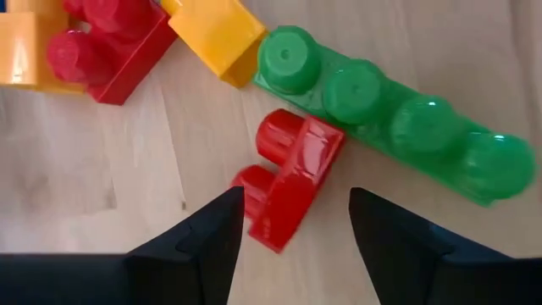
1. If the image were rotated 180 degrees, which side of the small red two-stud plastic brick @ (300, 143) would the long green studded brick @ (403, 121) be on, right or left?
left
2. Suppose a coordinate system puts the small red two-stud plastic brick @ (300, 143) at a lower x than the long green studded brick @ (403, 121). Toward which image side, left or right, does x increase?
right
